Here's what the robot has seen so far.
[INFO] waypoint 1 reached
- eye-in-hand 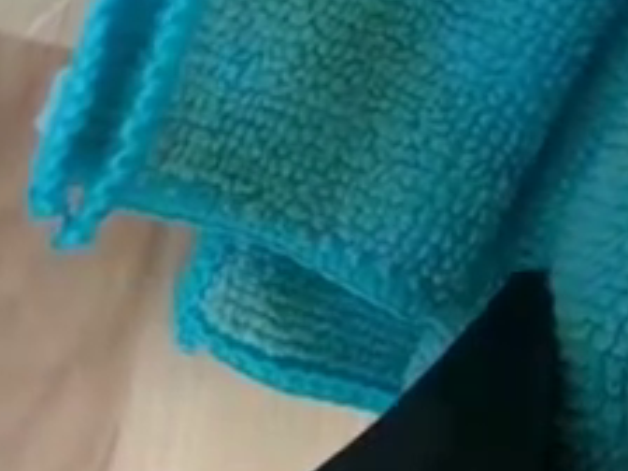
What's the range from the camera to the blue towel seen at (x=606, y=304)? about 8.4 cm
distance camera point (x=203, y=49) about 9.9 cm
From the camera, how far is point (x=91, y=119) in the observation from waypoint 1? about 10.2 cm
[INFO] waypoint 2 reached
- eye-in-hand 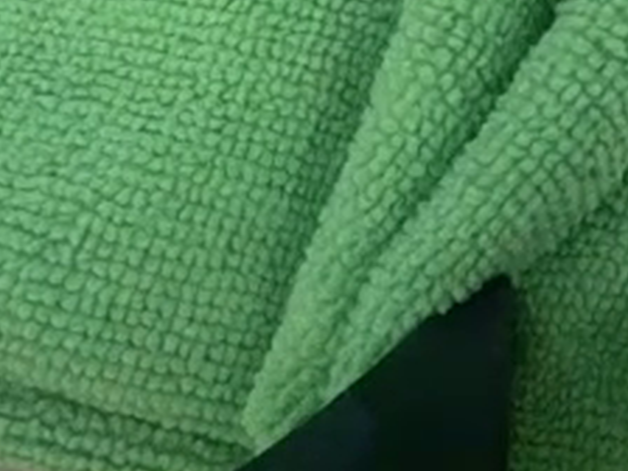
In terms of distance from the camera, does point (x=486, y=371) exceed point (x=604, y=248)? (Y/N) N
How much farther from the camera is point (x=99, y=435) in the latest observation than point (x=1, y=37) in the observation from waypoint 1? 2.0 cm
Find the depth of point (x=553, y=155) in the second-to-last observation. about 9.9 cm
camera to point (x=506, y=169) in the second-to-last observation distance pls about 10.0 cm
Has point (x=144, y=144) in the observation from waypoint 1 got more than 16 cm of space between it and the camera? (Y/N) N
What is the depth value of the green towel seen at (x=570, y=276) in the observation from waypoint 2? about 11.1 cm
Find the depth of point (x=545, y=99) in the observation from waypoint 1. about 9.8 cm
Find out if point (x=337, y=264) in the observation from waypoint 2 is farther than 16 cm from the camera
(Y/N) N
